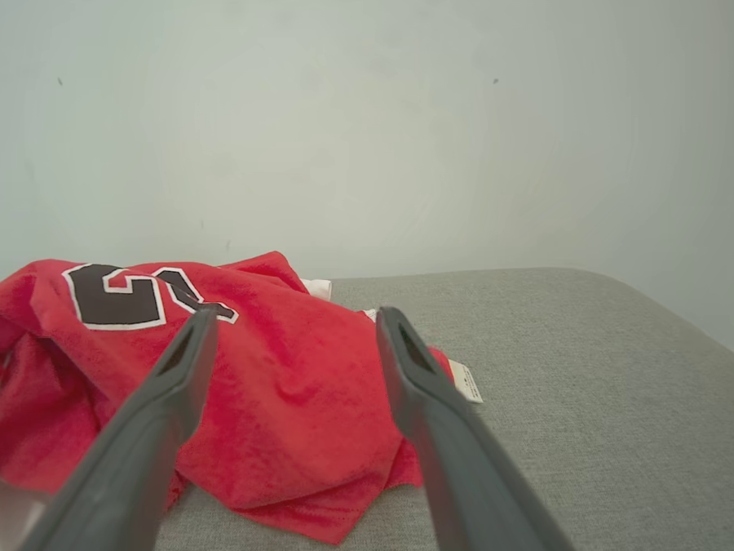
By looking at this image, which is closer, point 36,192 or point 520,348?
point 520,348

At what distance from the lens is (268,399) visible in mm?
200

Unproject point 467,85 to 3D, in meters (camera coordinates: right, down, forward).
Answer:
(0.129, -0.248, 0.565)

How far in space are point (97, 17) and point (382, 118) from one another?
0.387 meters

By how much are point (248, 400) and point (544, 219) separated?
0.567 m

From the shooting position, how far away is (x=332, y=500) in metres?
0.189

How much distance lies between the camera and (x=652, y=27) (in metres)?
0.563

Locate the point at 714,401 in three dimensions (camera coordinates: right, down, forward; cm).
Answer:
(23.4, 8.5, 28.7)

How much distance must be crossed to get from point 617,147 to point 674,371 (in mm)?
402

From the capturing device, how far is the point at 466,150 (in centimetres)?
59.4

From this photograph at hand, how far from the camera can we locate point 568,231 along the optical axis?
25.49 inches

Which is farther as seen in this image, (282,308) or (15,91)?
(15,91)

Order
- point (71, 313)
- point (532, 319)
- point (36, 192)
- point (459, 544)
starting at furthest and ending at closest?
point (36, 192), point (532, 319), point (71, 313), point (459, 544)

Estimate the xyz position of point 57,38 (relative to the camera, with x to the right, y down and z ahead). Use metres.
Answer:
(-0.398, -0.310, 0.481)

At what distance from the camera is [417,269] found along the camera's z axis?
647mm

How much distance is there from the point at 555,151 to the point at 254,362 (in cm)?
55.4

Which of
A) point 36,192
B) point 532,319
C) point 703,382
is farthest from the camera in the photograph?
point 36,192

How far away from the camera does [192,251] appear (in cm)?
59.9

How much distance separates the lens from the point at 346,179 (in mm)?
588

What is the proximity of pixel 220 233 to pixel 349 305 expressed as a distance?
0.300 m

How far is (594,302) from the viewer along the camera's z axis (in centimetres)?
42.5

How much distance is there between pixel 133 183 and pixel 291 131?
24.3cm

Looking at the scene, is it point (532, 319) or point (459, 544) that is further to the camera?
point (532, 319)
